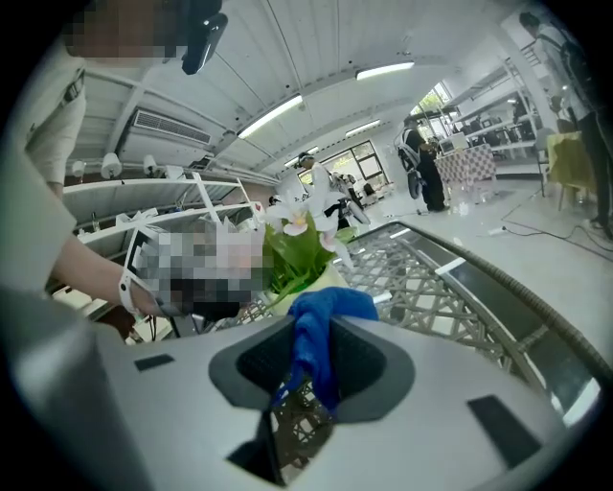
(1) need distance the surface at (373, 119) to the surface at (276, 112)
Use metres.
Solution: 3.503 m
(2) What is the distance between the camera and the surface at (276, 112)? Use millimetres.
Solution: 1732 mm
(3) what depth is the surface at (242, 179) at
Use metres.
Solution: 3.437 m
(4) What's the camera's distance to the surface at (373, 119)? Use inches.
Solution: 136.1 in
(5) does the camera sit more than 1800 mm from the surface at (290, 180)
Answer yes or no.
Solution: yes
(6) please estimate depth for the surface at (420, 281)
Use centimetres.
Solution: 19.0 cm
